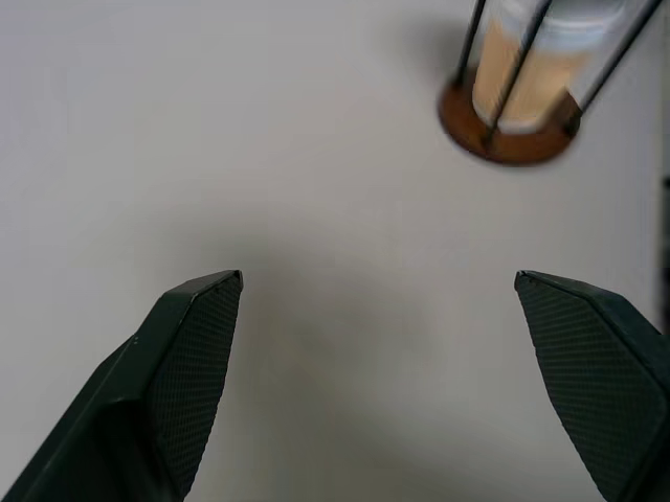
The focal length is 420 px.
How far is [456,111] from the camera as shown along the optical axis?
30.8cm

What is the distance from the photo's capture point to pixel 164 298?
0.08 metres

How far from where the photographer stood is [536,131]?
300 mm

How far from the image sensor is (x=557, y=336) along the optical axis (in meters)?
0.09

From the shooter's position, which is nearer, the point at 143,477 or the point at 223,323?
the point at 143,477

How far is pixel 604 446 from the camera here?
7.0 centimetres

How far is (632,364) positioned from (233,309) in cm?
7.9

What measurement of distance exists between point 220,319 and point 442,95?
285 millimetres

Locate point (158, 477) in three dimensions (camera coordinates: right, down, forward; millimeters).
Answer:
(-28, 35, 64)

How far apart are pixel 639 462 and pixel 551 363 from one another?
0.03m

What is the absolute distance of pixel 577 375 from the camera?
0.256ft

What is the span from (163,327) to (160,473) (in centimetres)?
2.3

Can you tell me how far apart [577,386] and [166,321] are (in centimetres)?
7.6

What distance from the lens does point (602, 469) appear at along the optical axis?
0.228 ft

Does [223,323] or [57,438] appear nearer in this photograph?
[57,438]

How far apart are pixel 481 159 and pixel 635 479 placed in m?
0.26

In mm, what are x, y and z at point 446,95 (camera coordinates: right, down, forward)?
(85, -120, 314)

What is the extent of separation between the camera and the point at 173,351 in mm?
65

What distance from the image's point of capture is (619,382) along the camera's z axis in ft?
0.22

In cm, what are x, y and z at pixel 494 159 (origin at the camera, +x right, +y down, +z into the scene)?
(11.4, -6.7, 29.4)
